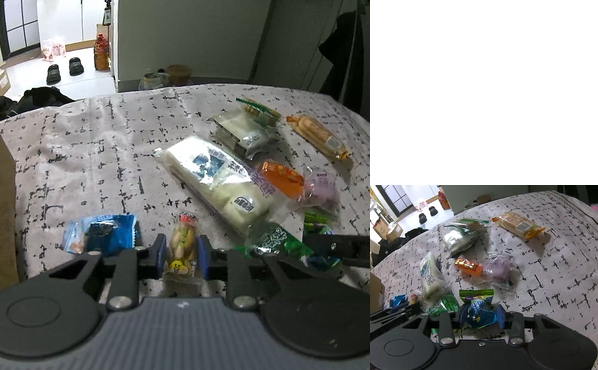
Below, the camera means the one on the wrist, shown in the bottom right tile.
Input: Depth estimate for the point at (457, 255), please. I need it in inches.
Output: 9.4 in.
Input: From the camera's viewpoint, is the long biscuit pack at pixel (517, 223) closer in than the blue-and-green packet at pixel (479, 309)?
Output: No.
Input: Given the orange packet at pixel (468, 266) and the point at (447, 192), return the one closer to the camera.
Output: The orange packet at pixel (468, 266).
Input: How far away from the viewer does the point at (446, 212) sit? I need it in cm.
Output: 135.6 cm.
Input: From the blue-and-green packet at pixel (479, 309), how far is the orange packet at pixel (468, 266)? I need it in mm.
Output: 84 mm.
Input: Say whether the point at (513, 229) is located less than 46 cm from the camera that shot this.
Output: Yes.
